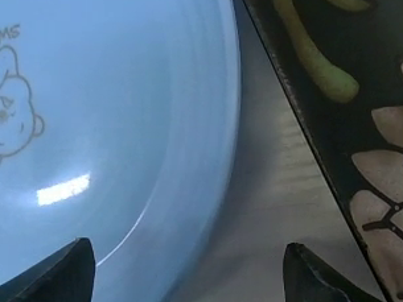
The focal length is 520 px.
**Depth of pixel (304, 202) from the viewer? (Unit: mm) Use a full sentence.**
In this image, the depth of pixel (304, 202) is roughly 154 millimetres.

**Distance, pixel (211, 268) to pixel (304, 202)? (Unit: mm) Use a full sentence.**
Between pixel (211, 268) and pixel (304, 202), the distance is 37 millimetres.

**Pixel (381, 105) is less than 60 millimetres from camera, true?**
no

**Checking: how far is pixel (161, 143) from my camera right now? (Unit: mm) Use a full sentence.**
The distance between the camera and pixel (161, 143) comes out to 171 millimetres.

